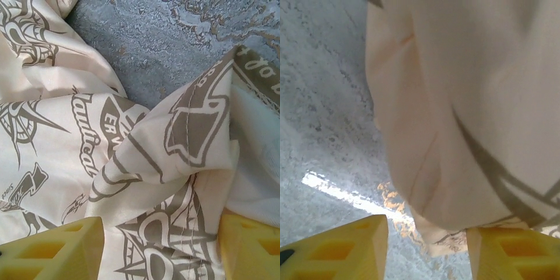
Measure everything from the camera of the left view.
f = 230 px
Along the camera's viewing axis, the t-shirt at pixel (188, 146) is 8 centimetres out.
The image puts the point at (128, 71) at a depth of 16 centimetres.
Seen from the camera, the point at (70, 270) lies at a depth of 6 centimetres.
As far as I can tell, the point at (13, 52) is 23 centimetres from the camera.
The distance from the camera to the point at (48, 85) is 17 centimetres.
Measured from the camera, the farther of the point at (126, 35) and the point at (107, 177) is the point at (126, 35).
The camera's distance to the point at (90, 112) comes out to 14 centimetres.
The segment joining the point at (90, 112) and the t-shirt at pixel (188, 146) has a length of 7 centimetres.
